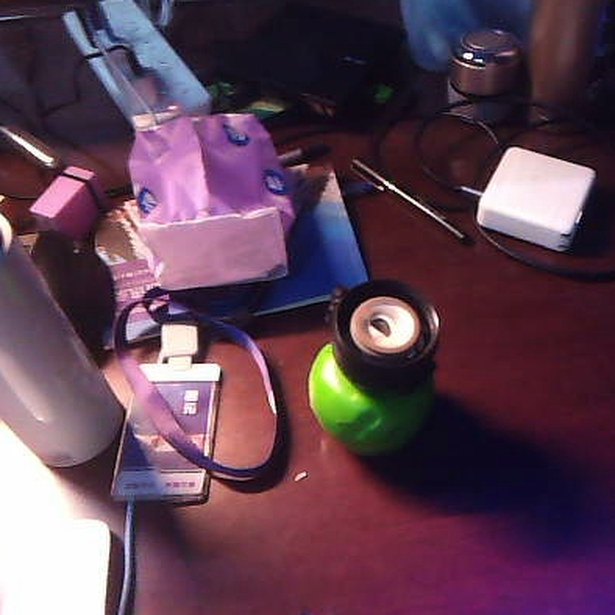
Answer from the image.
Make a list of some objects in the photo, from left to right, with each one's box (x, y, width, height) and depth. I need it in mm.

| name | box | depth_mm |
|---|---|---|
| blue book | [97, 169, 271, 171] | 581 |
| green bottle | [308, 279, 131, 177] | 415 |
| silver pen | [351, 159, 117, 83] | 637 |
| white power adapter | [476, 147, 119, 104] | 580 |

